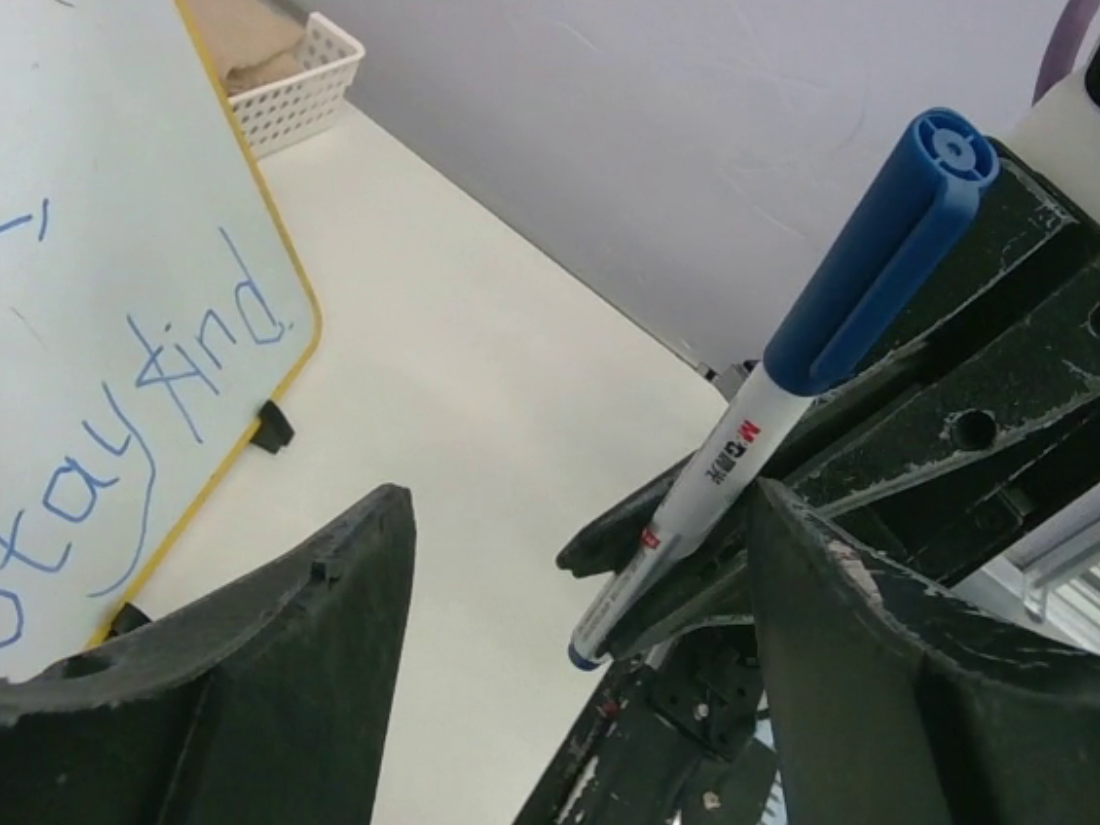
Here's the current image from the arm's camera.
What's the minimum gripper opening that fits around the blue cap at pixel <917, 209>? 11 millimeters
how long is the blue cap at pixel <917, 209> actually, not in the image 41 millimeters
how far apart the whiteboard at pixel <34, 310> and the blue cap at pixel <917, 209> 397 millimeters
